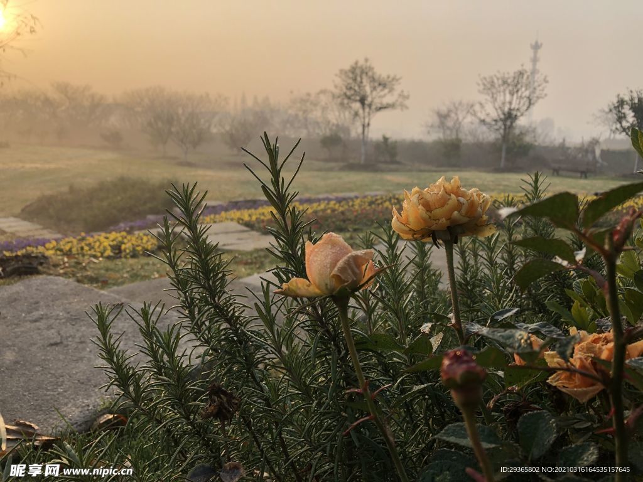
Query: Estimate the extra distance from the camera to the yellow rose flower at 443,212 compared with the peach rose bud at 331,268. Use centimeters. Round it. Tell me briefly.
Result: The yellow rose flower at 443,212 sits 10 cm further back.
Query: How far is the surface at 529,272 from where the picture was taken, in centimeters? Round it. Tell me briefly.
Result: I'd say 46 cm.
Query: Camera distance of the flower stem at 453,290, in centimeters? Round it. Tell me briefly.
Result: Close to 58 cm.
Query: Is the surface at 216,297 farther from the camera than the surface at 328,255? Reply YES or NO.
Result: YES
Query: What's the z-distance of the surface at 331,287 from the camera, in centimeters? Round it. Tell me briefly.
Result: Close to 49 cm.
